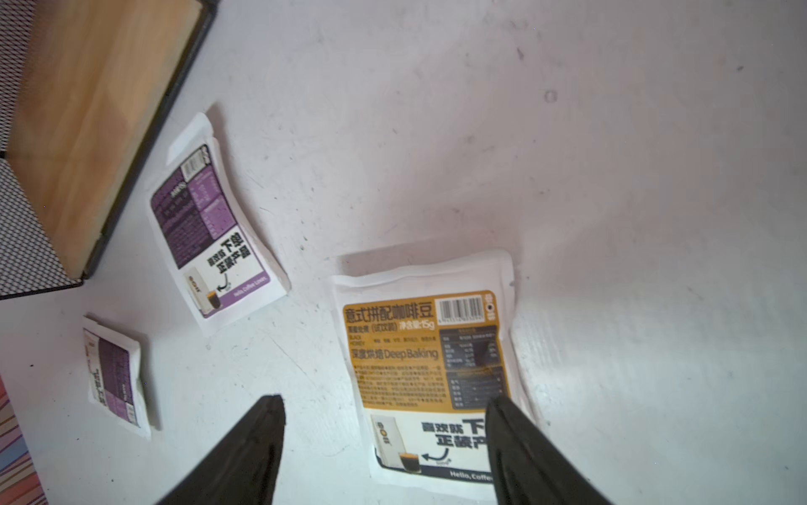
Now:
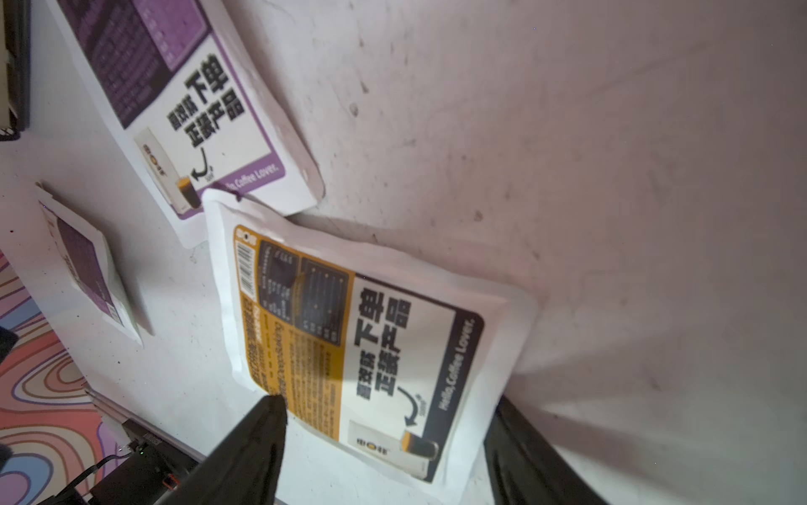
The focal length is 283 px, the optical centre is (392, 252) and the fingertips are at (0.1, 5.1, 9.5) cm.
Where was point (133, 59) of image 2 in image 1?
[193, 235]
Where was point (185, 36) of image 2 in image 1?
[224, 225]
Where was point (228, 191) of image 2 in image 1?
[237, 294]
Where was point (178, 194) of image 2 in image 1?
[206, 302]
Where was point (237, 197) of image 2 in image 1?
[242, 297]
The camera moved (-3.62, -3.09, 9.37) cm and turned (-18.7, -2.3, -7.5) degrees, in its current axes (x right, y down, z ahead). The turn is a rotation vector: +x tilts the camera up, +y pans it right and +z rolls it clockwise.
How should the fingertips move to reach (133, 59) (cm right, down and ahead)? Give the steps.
In image 1: (193, 235)
Lens distortion: small
Without the rotation = (193, 235) rotated by (18.7, 2.3, 7.5) degrees = (203, 111)
Disparity in x = 203 − 133 = 70 px
Pixels from centre = 203 − 392 = -189 px
Depth = (focal length × move right − pixels from centre × move ahead) / disparity = (283 × (-3.62) − (-189) × 9.37) / 70 = (-1024.46 − (-1770.93)) / 70 = 746.47 / 70 = 10.7 cm
Right of the camera ≈ -9.8 cm
Down from the camera ≈ -6.8 cm
From the fingertips = (right, down, depth) − fingertips = (-9.8, -6.8, 10.7) − (0.1, 5.1, 9.5) = (-9.9, -11.9, 1.2) cm
Between the fingers? no
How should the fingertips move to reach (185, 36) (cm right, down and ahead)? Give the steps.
In image 1: (224, 225)
Lens distortion: small, but non-square pixels can throw off triangulation
Estimated depth ≈ 9.0 cm
Right of the camera ≈ -6.6 cm
Down from the camera ≈ -6.5 cm
From the fingertips = (right, down, depth) − fingertips = (-6.6, -6.5, 9.0) − (0.1, 5.1, 9.5) = (-6.7, -11.6, -0.5) cm
Between the fingers? no
